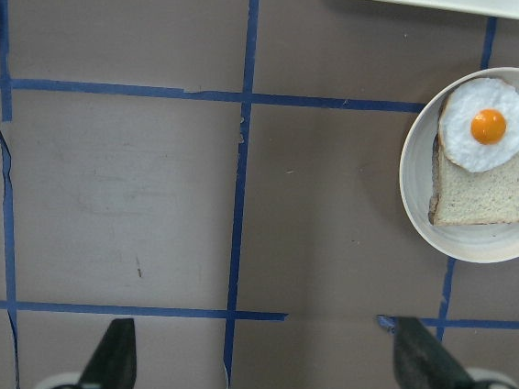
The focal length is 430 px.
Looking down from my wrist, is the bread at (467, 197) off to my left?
No.

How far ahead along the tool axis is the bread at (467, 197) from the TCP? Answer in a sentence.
Counting only the direction the gripper points, the bread at (467, 197) is ahead of the jaw tips by 0.281 metres.

